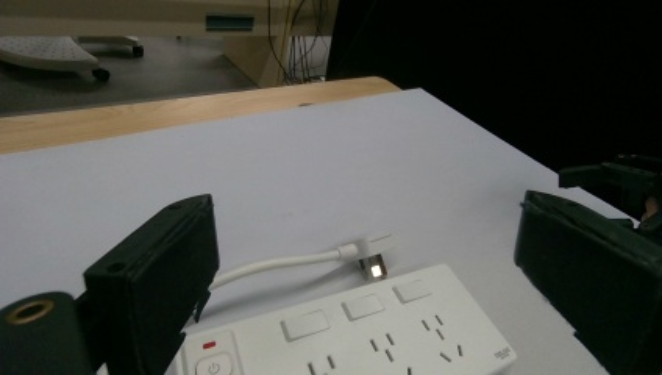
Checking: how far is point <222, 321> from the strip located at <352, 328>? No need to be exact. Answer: about 88 millimeters
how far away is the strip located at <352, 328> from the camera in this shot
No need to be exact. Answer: about 222 millimeters
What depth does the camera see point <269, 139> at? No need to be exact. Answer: about 408 millimeters
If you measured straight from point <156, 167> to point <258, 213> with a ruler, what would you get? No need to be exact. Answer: about 112 millimeters
